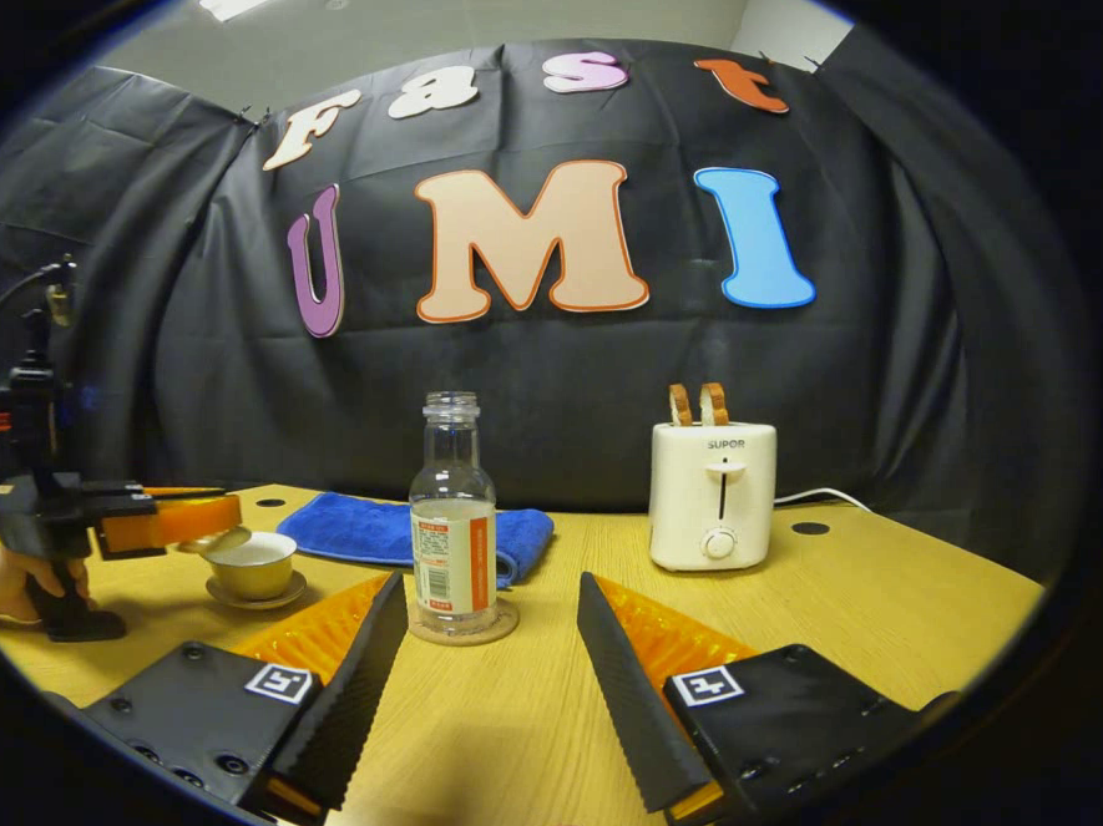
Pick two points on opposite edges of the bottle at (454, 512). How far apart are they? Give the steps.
Physical size ≈ 5.8 cm
Opposite edges: (412, 513), (495, 512)
Size in pixels = √((495 − 412)² + (513 − 512)²) = 83 px
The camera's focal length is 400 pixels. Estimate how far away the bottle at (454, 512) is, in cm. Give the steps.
Distance from the camera = focal length × physical size / size in pixels = 400 × 5.8 / 83 = 28.0 cm
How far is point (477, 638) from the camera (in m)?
0.25
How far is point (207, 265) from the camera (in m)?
0.76
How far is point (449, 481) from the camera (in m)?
0.26
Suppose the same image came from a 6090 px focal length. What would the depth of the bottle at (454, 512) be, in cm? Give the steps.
Distance from the camera = focal length × physical size / size in pixels = 6090 × 5.8 / 83 = 425.6 cm
